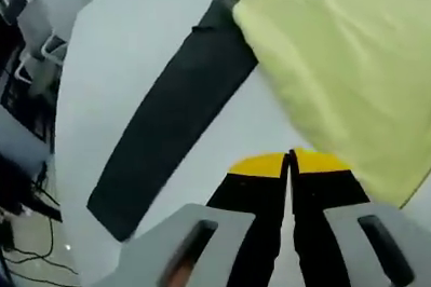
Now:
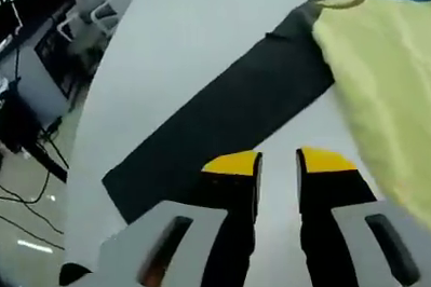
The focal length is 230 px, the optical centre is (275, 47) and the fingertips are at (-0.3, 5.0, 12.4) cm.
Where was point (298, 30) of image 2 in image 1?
[221, 17]
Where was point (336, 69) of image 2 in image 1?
[257, 48]
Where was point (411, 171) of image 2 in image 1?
[347, 136]
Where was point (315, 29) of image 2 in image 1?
[235, 12]
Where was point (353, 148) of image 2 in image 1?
[287, 122]
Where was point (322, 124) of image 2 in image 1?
[255, 105]
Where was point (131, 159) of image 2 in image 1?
[104, 179]
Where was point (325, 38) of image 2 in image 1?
[245, 19]
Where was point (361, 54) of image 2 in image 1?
[282, 26]
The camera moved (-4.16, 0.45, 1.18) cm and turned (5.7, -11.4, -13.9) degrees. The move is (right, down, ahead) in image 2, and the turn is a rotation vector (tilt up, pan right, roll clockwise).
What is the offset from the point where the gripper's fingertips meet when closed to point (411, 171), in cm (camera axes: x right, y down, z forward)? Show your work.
In image 1: (347, 136)
Lens distortion: too large to triangulate
Depth by eye ≈ 15.4 cm
Right of the camera ≈ 11.9 cm
Down from the camera ≈ 10.8 cm
From the fingertips = (right, down, depth) − fingertips = (11.9, 10.8, 15.4) − (-0.3, 5.0, 12.4) = (12.2, 5.8, 3.0) cm
Between the fingers? no
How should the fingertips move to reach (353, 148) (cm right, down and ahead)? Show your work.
In image 1: (287, 122)
Lens distortion: too large to triangulate
Depth by eye ≈ 19.1 cm
Right of the camera ≈ 7.3 cm
Down from the camera ≈ 9.4 cm
From the fingertips = (right, down, depth) − fingertips = (7.3, 9.4, 19.1) − (-0.3, 5.0, 12.4) = (7.6, 4.4, 6.7) cm
Between the fingers? no
